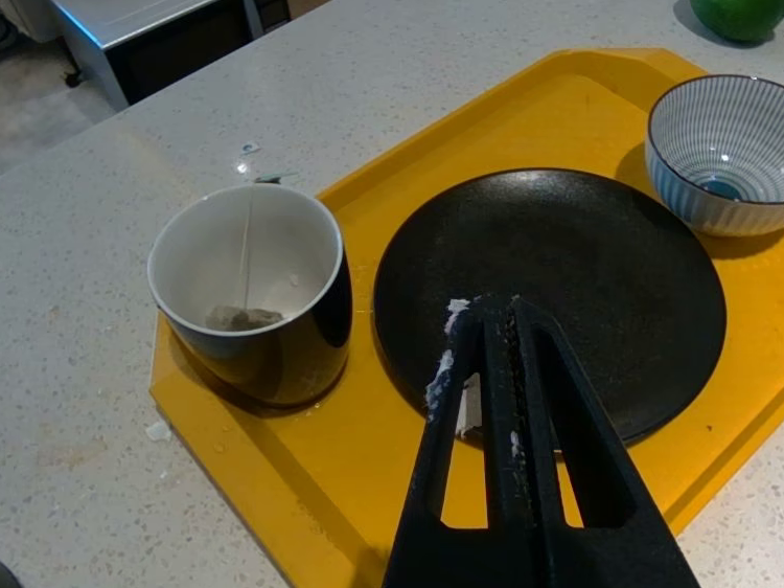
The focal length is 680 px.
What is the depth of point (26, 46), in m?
2.00
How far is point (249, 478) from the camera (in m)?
0.33
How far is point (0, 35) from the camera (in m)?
1.91
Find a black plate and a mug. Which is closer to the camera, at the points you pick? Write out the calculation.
Black plate: at (549, 279), depth ≈ 41.5 cm
Mug: at (252, 289), depth ≈ 36.8 cm
Compare the depths: 36.8 < 41.5
Closer to the camera: mug
